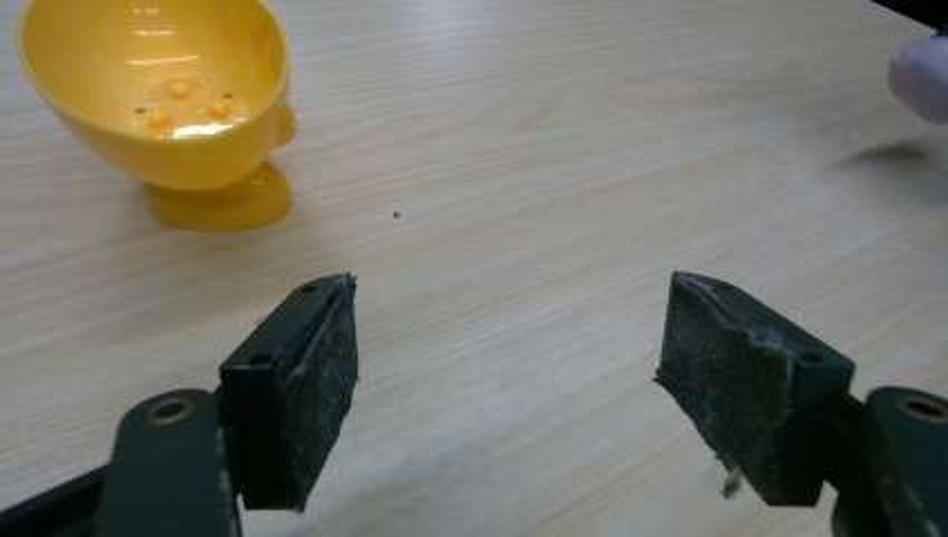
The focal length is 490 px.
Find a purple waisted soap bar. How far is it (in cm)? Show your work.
Position in the image: (920, 61)
Endpoints: (917, 41), (917, 115)
Size in the image = 115 − 41 = 74 px
Actual size ≈ 3.7 cm
Distance = focal length × actual size / size in the image = 490 × 3.7 / 74 = 24.5 cm
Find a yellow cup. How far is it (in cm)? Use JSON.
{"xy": [159, 72], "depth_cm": 19.5}
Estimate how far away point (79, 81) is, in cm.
17.1
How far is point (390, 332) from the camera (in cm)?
16.4
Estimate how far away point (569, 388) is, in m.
0.161
